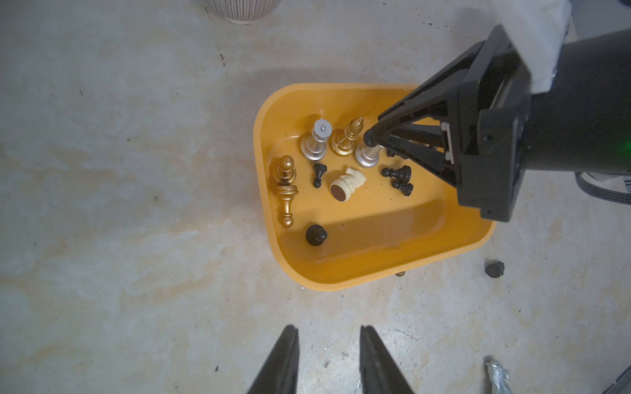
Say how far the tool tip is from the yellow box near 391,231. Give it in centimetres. About 19 centimetres.
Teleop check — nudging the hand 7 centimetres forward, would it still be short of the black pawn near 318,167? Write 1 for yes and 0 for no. 1
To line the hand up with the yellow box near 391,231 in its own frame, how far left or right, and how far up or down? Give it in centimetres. Right 8 centimetres / down 6 centimetres.
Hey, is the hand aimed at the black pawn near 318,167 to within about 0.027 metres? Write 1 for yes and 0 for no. 1
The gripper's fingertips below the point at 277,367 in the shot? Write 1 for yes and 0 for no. 0.
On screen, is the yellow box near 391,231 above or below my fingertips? Above.
